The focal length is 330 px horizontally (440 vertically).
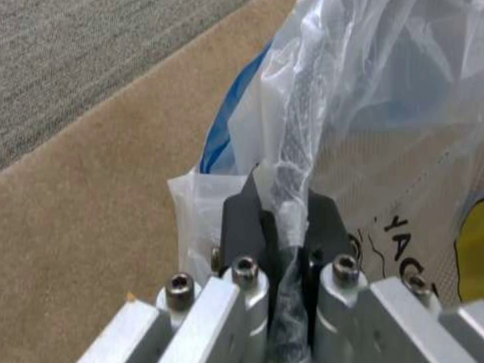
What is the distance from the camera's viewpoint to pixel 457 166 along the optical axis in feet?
0.69

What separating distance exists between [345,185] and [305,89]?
0.11 metres

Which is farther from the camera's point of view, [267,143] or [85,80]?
[85,80]

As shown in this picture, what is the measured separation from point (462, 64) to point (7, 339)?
45.4cm

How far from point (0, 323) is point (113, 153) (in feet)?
0.68

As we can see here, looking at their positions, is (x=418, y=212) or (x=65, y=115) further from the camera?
(x=65, y=115)

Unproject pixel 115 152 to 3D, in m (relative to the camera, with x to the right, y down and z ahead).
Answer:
(-0.182, -0.031, 0.475)

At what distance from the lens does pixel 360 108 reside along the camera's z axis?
18.5 centimetres

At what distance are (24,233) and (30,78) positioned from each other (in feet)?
0.63

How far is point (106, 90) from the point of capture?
515 millimetres

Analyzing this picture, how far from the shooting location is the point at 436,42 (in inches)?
6.89

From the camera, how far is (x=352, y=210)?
0.744 feet

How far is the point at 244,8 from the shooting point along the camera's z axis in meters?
0.68

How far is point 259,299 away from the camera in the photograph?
0.09m

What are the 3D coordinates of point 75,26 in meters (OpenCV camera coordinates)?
(-0.275, -0.192, 0.545)

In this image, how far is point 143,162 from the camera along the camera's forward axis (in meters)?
0.48

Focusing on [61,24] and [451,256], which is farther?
[61,24]

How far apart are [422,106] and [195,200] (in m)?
0.14

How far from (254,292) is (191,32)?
1.895 feet

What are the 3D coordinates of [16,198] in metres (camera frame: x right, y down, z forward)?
(-0.285, 0.016, 0.412)

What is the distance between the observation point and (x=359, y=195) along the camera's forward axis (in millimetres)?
222

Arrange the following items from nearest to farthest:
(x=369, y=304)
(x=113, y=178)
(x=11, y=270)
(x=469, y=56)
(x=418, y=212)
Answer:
(x=369, y=304)
(x=469, y=56)
(x=418, y=212)
(x=11, y=270)
(x=113, y=178)

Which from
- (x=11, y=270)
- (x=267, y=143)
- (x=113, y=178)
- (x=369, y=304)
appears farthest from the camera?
(x=113, y=178)
